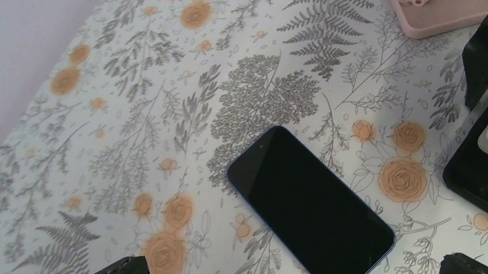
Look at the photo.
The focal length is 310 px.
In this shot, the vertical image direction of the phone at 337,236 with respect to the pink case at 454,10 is down.
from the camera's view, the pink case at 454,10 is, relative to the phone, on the right.
